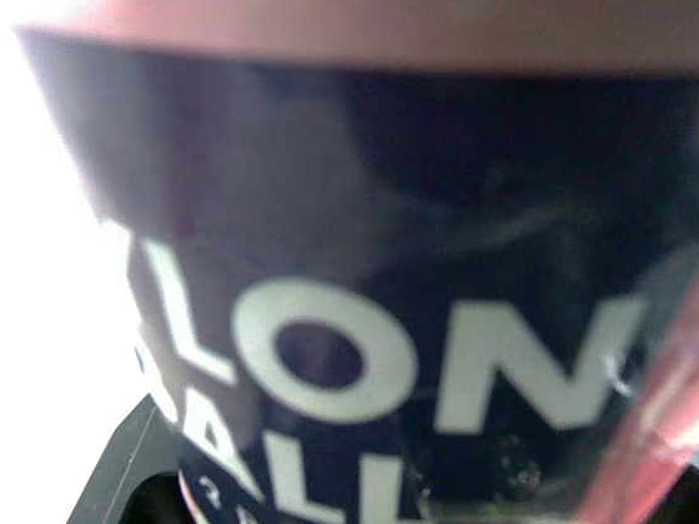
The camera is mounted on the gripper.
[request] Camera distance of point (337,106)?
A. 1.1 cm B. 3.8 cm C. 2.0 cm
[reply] B
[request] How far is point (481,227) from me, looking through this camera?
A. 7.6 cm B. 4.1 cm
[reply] B
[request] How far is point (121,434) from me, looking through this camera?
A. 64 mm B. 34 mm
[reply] A
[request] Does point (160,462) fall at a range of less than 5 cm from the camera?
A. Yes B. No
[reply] B
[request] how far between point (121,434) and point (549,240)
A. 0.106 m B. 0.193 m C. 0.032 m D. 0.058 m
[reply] D
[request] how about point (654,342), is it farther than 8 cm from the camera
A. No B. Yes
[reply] A
